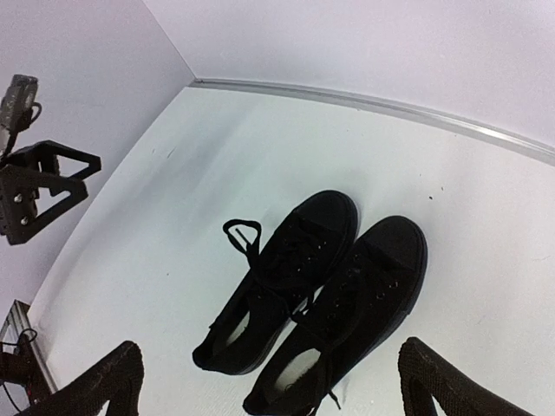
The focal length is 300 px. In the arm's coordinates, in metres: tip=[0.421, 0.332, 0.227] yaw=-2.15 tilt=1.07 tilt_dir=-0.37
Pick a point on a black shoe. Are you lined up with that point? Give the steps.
Black shoe: at (313, 238)
Where the gripper would land if it went straight down: (344, 367)
Error right in the picture ≈ -0.022 m
Error up in the picture ≈ 0.135 m
Picture right, in the arm's axes = (cos(yaw), sin(yaw)) = (cos(-2.15), sin(-2.15)) = (-0.547, -0.837)
Picture up, in the arm's axes = (-sin(yaw), cos(yaw)) = (0.837, -0.547)
Move = error right · picture right + error up · picture up = -0.022 · (-0.547, -0.837) + 0.135 · (0.837, -0.547) = (0.125, -0.055) m
Target = tip + move = (0.421, 0.332) + (0.125, -0.055) = (0.546, 0.277) m
Length of the move = √(0.125² + (-0.055)²) = 0.137 m
Lined up (within 0.02 m)? 0.137 ≥ 0.02, so no
